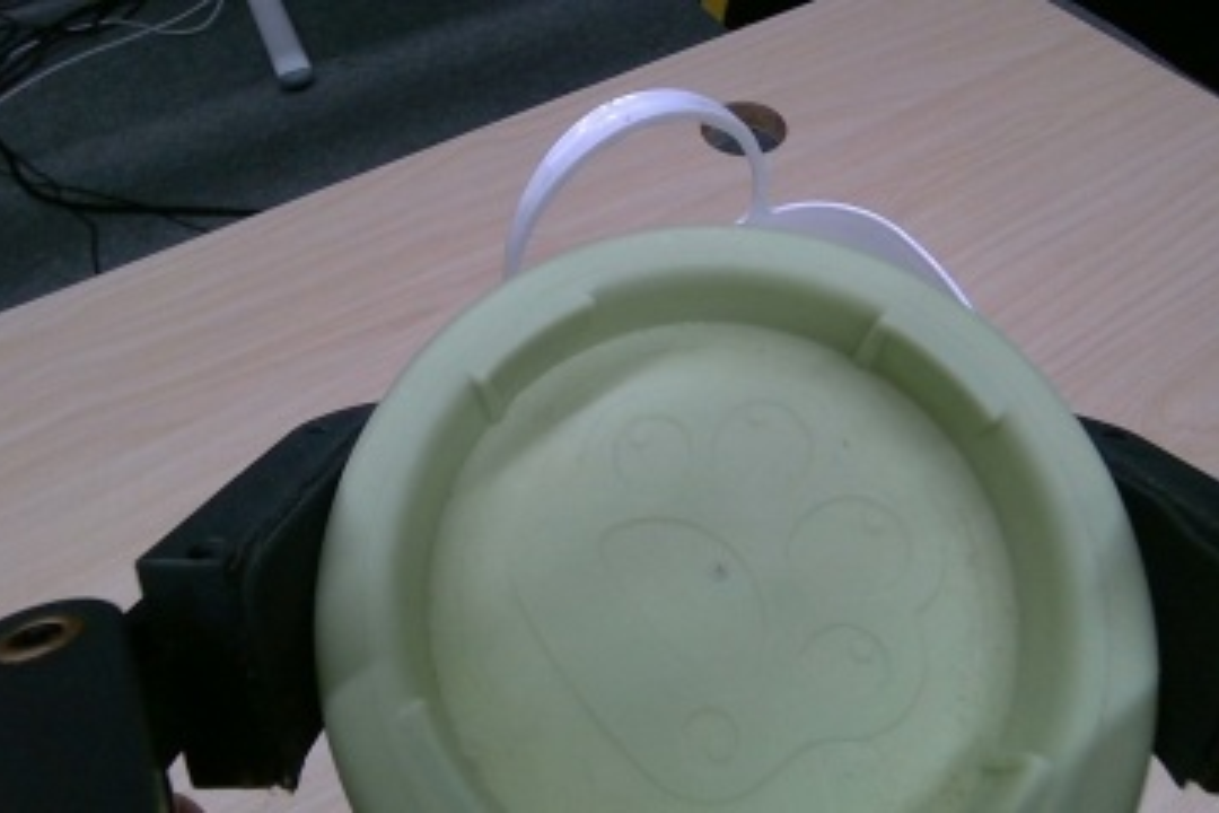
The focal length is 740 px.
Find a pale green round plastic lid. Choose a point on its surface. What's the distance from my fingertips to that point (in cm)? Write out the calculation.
Where the fingertips would meet: pixel (702, 455), depth ≈ 11.4 cm
Pale green round plastic lid: pixel (733, 574), depth ≈ 7.1 cm
Forward = object depth − fingertip depth = 7.1 − 11.4 = -4.3 cm
Right of the fingertips ≈ -0.1 cm
Down from the fingertips ≈ 0.9 cm
Distance = √(forward² + right² + down²) = √((-4.3)² + (-0.1)² + 0.9²) = 4.4 cm
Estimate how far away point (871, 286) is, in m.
0.08
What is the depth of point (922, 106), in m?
0.43
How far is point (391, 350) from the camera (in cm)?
34.3
